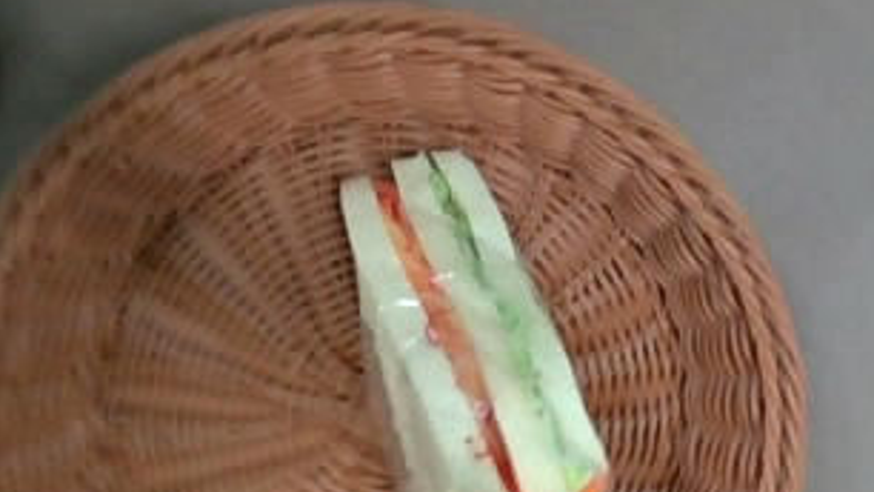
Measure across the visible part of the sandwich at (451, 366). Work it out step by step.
True size ≈ 5.8 cm
Opposite edges: (384, 389), (555, 332)
Apparent size = sqrt((555 - 384)^2 + (389 - 332)^2) = 180 px
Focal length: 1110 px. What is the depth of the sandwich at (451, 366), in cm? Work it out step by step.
Depth = focal length * true size / apparent size = 1110 * 5.8 / 180 = 35.8 cm
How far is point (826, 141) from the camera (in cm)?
42.4
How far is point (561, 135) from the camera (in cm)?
38.8
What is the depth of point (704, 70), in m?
0.420
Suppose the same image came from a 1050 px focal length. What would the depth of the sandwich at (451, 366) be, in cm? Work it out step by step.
Depth = focal length * true size / apparent size = 1050 * 5.8 / 180 = 33.8 cm
